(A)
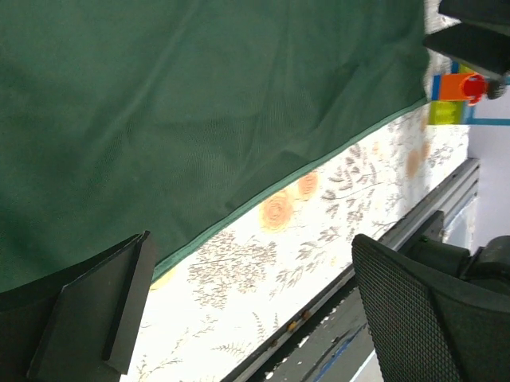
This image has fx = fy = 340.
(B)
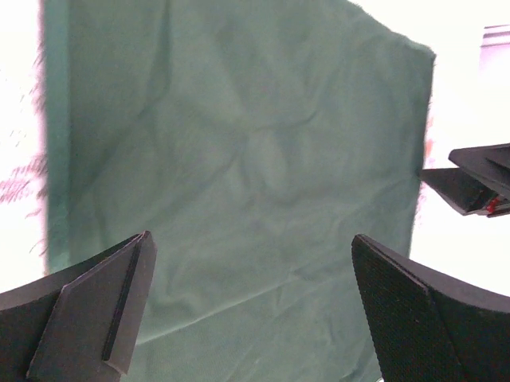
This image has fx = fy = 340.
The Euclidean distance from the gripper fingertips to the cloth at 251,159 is 8.9 cm.
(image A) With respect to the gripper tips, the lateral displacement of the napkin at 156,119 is 5.2 cm left.
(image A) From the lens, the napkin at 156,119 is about 18.8 cm away.
